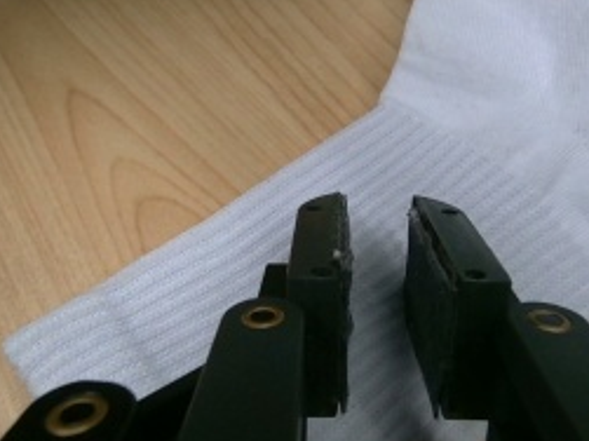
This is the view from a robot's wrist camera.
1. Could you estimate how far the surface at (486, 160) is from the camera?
11.5 cm.
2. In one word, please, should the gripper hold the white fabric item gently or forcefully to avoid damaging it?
Gently
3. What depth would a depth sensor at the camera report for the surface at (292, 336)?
6.5 cm.
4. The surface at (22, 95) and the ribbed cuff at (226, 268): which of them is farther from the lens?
The surface at (22, 95).
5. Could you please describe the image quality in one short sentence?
The image is somewhat soft and low in resolution, but the main items are still recognisable.
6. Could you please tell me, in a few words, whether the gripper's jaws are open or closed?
Open, with a gap between them.
